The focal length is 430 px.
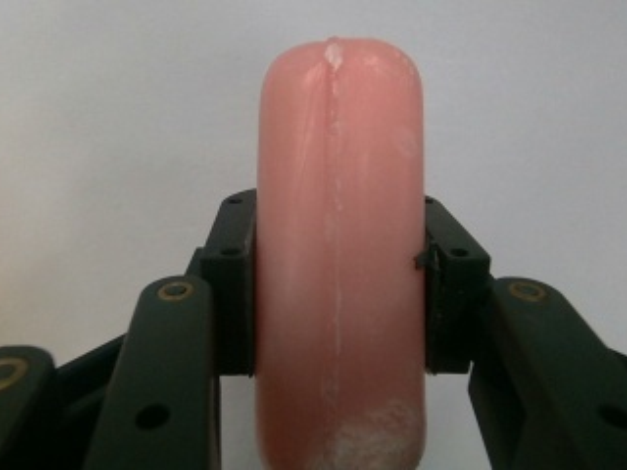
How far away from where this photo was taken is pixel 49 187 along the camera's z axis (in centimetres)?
14.6

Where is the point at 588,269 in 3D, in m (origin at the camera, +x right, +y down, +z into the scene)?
(0.107, 0.013, 0.168)

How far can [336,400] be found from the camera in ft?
0.243

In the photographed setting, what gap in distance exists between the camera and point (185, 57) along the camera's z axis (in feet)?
0.521

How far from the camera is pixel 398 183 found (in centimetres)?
7.7

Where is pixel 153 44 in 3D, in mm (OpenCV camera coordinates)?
(-60, -72, 158)

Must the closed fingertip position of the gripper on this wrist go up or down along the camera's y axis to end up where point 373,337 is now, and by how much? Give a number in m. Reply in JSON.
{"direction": "down", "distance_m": 0.023}

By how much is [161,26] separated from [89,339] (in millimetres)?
118

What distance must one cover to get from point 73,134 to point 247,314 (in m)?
0.113

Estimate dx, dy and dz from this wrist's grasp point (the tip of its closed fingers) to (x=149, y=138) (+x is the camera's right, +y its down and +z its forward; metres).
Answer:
(-0.061, -0.031, 0.045)

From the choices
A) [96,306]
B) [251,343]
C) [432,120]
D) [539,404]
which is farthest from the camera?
[432,120]

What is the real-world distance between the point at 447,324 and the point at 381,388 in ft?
0.058

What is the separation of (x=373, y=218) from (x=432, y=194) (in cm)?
9.6

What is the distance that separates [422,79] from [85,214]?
137 mm

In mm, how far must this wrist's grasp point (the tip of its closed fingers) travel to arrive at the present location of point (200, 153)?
68

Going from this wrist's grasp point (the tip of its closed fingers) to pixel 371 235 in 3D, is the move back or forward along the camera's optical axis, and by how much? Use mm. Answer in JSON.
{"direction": "back", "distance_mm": 32}

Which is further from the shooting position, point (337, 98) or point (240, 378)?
point (240, 378)

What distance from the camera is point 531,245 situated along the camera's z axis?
167mm

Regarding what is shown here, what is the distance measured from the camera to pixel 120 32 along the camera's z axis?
0.515 ft

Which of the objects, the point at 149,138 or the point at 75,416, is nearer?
the point at 75,416

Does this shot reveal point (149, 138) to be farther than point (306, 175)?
Yes

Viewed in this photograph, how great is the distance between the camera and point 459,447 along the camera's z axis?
151 mm

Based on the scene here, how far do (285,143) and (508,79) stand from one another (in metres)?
0.138

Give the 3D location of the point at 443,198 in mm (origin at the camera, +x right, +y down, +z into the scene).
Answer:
(50, -14, 164)

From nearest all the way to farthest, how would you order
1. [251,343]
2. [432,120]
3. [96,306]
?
[251,343]
[96,306]
[432,120]

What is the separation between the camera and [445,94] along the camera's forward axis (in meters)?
0.171

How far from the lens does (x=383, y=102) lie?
0.075 meters
